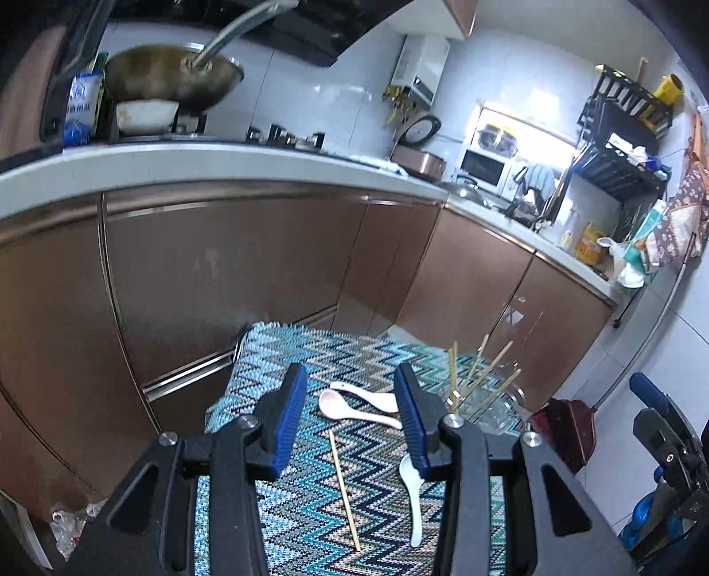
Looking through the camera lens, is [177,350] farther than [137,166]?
Yes

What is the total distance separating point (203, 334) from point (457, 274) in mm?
1028

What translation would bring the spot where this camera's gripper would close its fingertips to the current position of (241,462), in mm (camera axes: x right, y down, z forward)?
(-29, 9, -71)

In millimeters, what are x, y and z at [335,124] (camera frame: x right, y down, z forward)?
(-72, -815, 1085)

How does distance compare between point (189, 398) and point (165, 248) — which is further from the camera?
point (189, 398)

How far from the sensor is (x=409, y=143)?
143.2cm

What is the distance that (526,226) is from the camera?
117.7 cm

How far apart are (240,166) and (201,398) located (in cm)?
45.6

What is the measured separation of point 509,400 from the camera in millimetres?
367

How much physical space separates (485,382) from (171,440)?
650 mm

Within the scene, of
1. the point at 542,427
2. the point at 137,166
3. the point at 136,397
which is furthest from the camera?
the point at 542,427

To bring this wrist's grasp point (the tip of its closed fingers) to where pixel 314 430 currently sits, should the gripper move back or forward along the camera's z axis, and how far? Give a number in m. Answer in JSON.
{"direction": "forward", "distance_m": 0.243}

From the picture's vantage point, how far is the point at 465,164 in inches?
55.58

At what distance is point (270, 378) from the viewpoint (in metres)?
0.434

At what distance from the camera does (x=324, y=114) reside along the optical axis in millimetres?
1005

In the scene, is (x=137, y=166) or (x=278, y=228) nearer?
(x=137, y=166)

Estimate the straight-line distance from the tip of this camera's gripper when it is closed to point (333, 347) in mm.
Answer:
418

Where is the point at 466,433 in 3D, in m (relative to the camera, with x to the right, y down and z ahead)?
(0.034, 0.040, 0.069)

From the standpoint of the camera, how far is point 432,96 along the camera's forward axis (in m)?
1.273

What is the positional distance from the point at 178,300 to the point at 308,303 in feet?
1.136

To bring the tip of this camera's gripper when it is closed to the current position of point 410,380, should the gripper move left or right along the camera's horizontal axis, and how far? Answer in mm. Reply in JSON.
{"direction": "right", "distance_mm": 23}

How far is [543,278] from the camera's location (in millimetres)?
907

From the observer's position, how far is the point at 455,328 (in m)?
1.201

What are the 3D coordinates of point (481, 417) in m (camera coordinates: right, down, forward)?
(0.191, 0.176, 0.340)

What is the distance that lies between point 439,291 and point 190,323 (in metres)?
1.054

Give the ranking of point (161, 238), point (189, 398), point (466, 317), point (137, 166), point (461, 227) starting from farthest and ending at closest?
point (466, 317) → point (461, 227) → point (189, 398) → point (161, 238) → point (137, 166)

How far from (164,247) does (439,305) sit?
1.141m
